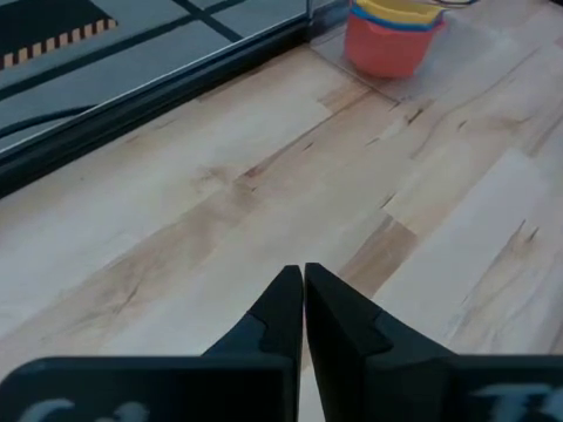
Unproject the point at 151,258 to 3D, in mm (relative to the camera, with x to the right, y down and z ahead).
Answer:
(-86, 31, 247)

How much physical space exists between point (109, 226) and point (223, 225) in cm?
7.8

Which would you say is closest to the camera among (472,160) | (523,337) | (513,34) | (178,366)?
(178,366)

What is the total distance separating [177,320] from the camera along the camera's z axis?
0.737 feet

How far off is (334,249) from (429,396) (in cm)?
22.6

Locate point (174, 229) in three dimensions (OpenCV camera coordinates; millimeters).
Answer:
(-75, 13, 261)

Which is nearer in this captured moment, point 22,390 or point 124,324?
point 22,390

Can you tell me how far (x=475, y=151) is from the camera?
13.29 inches

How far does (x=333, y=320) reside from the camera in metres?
0.07

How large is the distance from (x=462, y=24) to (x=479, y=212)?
0.29 metres

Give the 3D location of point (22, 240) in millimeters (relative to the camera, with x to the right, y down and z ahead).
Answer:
(-172, 20, 243)

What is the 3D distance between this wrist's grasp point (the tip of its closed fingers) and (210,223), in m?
0.17

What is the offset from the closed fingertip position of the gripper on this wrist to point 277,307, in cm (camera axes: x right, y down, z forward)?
(-0.6, -0.1, -3.3)

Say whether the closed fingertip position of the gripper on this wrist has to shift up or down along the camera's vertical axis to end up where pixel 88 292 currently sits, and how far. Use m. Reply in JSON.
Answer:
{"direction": "down", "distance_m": 0.030}

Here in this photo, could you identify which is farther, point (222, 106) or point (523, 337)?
point (222, 106)

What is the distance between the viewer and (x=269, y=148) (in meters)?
0.32

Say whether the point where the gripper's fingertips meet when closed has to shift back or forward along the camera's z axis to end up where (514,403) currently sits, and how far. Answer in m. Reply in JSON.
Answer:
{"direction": "back", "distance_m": 0.073}

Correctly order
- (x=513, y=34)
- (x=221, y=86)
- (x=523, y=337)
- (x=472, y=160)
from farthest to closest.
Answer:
(x=513, y=34) > (x=221, y=86) > (x=472, y=160) > (x=523, y=337)

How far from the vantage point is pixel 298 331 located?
6.7cm

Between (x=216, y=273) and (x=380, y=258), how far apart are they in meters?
0.11

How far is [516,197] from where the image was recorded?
0.31 m

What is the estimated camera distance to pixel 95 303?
225mm

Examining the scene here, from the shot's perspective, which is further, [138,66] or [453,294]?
[138,66]

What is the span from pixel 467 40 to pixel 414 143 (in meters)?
0.20

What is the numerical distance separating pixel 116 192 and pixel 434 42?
1.244 ft

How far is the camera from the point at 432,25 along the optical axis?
33.7 cm

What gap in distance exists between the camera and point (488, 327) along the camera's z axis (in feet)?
0.80
